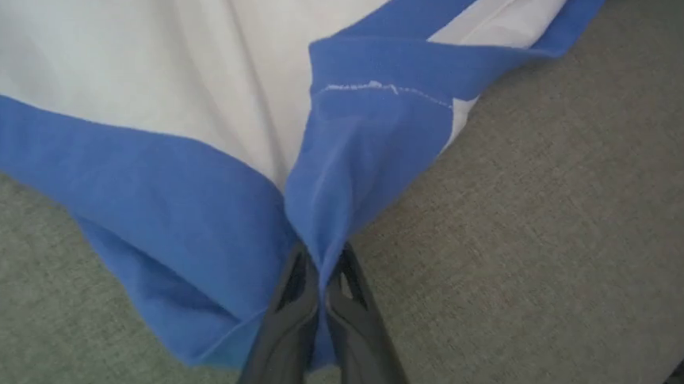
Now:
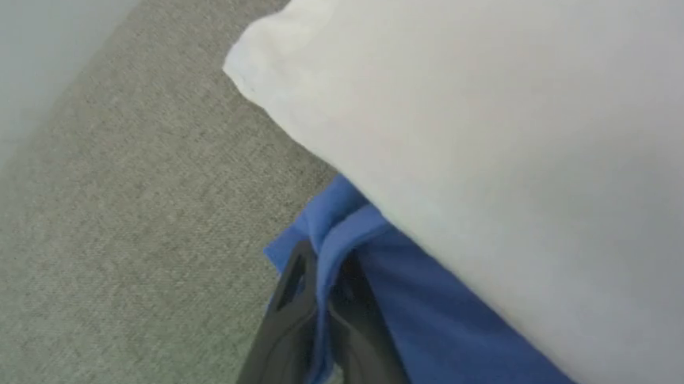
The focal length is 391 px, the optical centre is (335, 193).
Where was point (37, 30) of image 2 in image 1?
out of view
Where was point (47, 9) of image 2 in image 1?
out of view
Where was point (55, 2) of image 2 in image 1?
out of view
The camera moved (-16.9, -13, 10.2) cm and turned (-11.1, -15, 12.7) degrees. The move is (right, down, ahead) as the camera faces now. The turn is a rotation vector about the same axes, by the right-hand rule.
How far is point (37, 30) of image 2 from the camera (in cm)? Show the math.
In image 1: out of view, so can't triangulate
Depth ≈ 26.0 cm
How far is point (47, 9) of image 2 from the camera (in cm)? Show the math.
In image 1: out of view, so can't triangulate
Depth ≈ 25.4 cm
